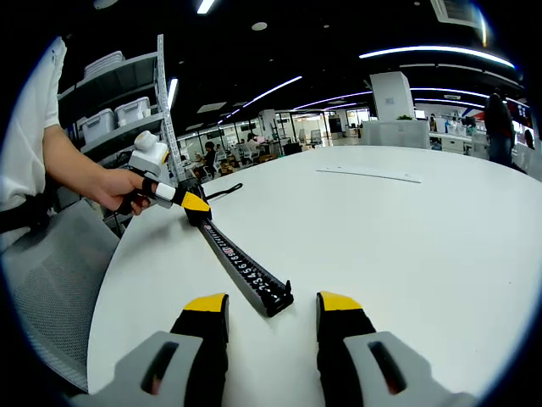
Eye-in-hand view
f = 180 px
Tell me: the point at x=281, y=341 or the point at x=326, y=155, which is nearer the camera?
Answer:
The point at x=281, y=341
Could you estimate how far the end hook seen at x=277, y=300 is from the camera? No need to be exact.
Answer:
115 millimeters
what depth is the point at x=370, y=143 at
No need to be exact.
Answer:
926 millimeters
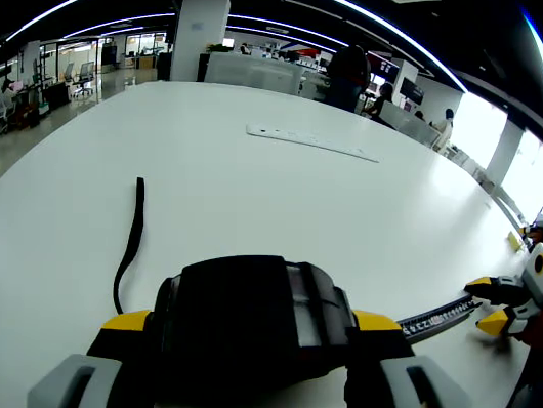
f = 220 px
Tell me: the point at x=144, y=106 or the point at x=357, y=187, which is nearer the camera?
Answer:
The point at x=357, y=187
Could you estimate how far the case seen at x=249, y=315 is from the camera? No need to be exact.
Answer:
59 millimeters
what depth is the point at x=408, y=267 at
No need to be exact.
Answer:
204 millimeters
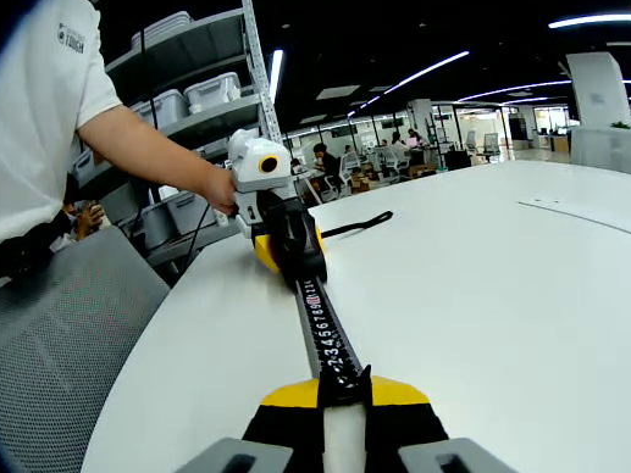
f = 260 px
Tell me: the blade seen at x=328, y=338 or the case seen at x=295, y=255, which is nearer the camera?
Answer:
The blade
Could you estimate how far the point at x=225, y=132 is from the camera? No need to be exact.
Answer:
1465 millimeters
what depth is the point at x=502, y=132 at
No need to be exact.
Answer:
4663 millimeters
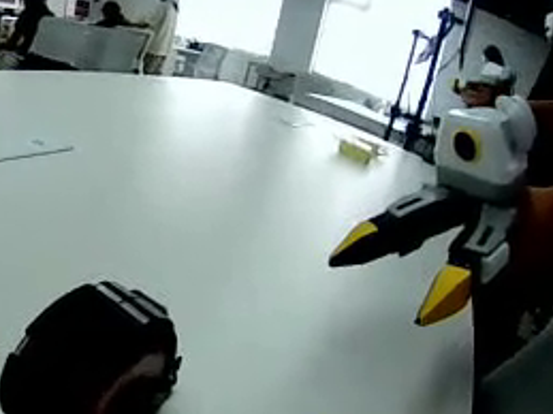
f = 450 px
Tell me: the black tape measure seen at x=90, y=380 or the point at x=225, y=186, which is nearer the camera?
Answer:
The black tape measure seen at x=90, y=380
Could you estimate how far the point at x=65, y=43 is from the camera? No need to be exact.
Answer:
1919 millimeters
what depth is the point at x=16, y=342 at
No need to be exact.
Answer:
231 millimeters
